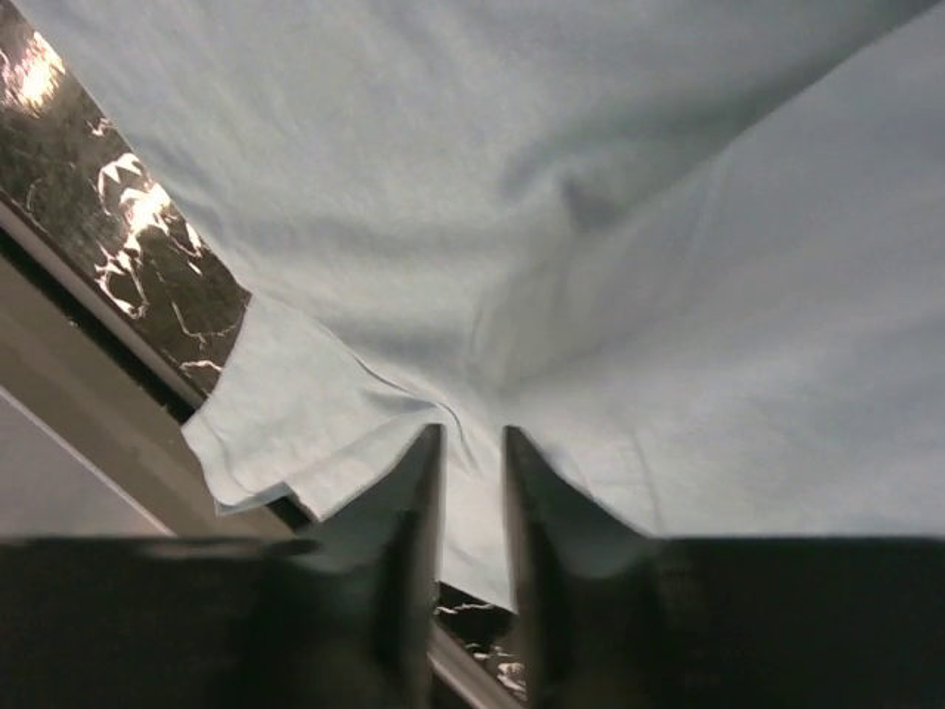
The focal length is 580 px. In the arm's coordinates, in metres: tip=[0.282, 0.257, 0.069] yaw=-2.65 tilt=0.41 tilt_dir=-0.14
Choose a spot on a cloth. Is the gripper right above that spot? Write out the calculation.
Cloth: pixel (631, 229)
Where the gripper would land: (531, 317)
Gap right in the image ≈ 0.028 m
Gap up in the image ≈ 0.035 m
Image right, in the arm's axes = (cos(yaw), sin(yaw)) = (cos(-2.65), sin(-2.65)) = (-0.882, -0.472)
Image up, in the arm's axes = (-sin(yaw), cos(yaw)) = (0.472, -0.882)
Move = gap right * image right + gap up * image up = 0.028 * (-0.882, -0.472) + 0.035 * (0.472, -0.882) = (-0.008, -0.044) m
Target = tip + move = (0.282, 0.257) + (-0.008, -0.044) = (0.274, 0.213) m
Distance to move = sqrt((-0.008)^2 + (-0.044)^2) = 0.045 m
Lined up (within 0.02 m)? 0.045 >= 0.02, so no
